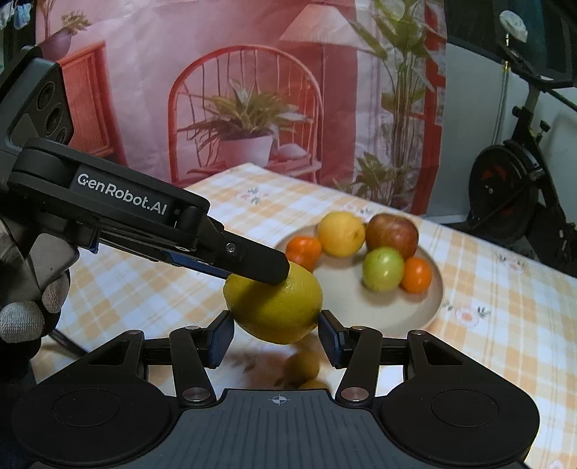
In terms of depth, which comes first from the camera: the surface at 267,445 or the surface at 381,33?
the surface at 267,445
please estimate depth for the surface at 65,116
12.3 cm
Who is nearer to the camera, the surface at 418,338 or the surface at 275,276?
the surface at 418,338
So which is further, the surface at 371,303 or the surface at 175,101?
the surface at 175,101
